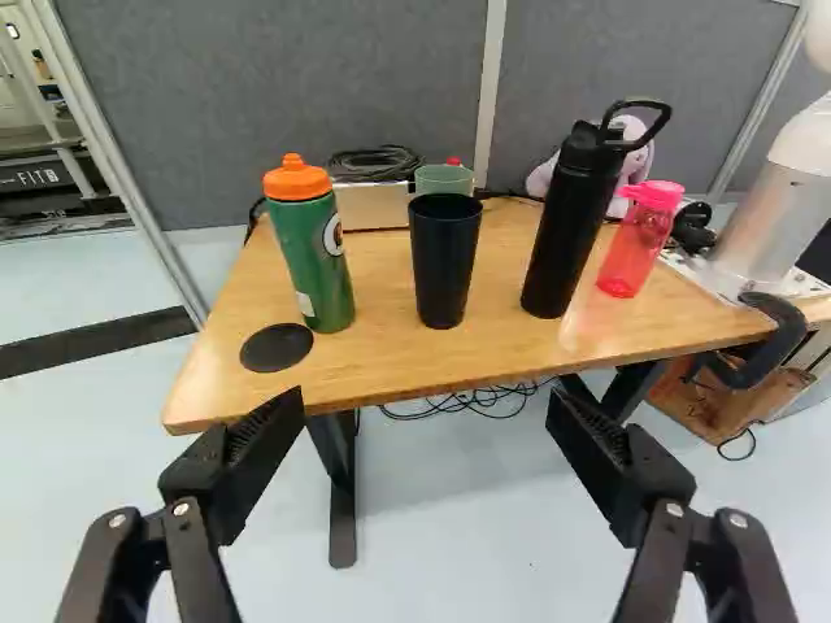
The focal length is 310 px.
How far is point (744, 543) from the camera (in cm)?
9.0
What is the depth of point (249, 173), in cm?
76.0
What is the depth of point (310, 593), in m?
0.771
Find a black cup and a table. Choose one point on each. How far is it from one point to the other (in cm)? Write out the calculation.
Black cup: pixel (443, 265), depth ~ 37.5 cm
Table: pixel (377, 365), depth ~ 40.1 cm
Offset in the image plane ~ 15.0 cm
Depth offset = 40.1 - 37.5 = 2.6 cm
Distance = sqrt(offset in the image plane**2 + depth offset**2) = sqrt(15.0**2 + 2.6**2) = 15.2 cm
